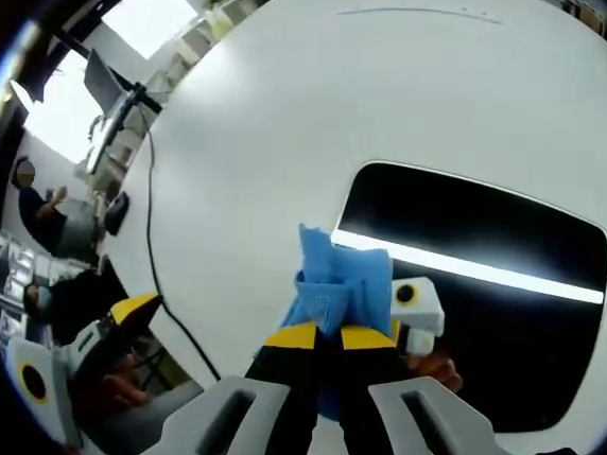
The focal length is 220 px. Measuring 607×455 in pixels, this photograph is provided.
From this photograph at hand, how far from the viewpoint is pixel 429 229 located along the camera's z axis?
12.4cm

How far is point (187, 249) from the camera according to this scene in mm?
221

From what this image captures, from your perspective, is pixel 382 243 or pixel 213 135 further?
pixel 213 135

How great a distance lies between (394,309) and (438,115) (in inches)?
6.12

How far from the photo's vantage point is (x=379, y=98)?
17.3cm

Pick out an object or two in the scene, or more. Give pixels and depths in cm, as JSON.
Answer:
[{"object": "cloth", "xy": [337, 282], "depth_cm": 11.0}]

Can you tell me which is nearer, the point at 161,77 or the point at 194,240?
the point at 194,240

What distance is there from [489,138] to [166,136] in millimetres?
505

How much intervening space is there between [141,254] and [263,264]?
23.8 centimetres

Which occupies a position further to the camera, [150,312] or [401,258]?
[150,312]

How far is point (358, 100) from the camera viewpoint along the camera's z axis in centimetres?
18.2

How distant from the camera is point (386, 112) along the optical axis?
16.5 centimetres

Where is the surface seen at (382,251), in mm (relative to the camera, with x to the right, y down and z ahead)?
(42, 13, 114)

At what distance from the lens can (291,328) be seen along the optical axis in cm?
9.8

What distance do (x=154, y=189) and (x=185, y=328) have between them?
0.238 metres

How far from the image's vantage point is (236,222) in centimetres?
19.9

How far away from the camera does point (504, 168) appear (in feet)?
0.360

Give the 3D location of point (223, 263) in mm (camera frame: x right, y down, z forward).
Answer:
(-73, 33, 192)
